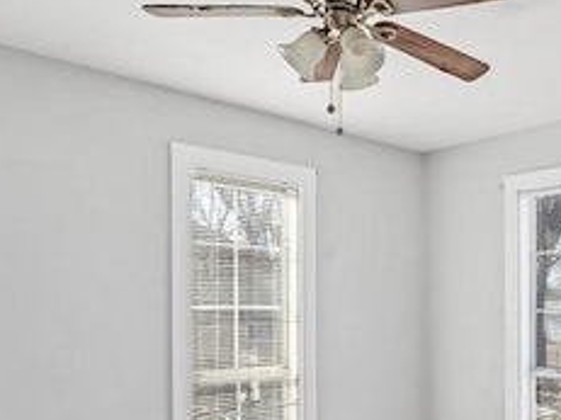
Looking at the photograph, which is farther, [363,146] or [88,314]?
[363,146]

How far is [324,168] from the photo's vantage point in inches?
164

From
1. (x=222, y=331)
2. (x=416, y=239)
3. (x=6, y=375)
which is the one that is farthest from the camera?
(x=416, y=239)

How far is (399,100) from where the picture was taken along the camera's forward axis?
3546 millimetres

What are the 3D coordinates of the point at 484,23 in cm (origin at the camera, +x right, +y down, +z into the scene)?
(76, -69, 256)

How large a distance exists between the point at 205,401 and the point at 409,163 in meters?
1.96

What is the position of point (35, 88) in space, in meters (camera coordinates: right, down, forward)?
(-0.96, -0.48, 3.40)

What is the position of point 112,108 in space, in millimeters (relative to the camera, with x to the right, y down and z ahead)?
(-697, -433, 3561)

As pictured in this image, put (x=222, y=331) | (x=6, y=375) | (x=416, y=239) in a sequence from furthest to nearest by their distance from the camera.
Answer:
(x=416, y=239) → (x=222, y=331) → (x=6, y=375)

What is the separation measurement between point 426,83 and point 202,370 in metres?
1.81

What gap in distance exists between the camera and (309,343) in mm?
3971

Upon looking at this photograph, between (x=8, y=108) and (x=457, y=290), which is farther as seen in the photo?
(x=457, y=290)

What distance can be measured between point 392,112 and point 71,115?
1.49 meters

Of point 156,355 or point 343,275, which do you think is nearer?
point 156,355

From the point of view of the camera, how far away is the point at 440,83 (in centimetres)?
324

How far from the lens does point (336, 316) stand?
13.5ft

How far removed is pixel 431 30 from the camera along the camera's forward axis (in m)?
2.68

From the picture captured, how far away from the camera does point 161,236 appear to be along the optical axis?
360cm

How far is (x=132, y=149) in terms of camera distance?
11.8 feet

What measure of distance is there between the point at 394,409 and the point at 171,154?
200 centimetres

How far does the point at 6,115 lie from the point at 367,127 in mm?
1747

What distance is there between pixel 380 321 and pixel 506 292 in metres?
0.85

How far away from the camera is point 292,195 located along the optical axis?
409 centimetres
